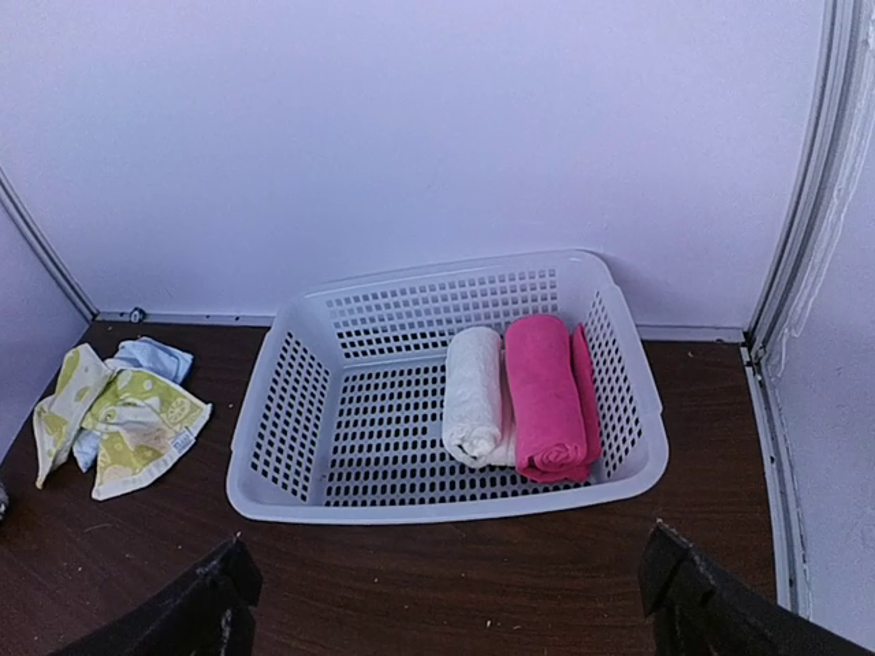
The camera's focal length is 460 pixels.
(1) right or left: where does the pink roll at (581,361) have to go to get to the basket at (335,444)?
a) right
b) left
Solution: b
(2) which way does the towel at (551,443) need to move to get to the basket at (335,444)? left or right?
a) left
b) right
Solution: a
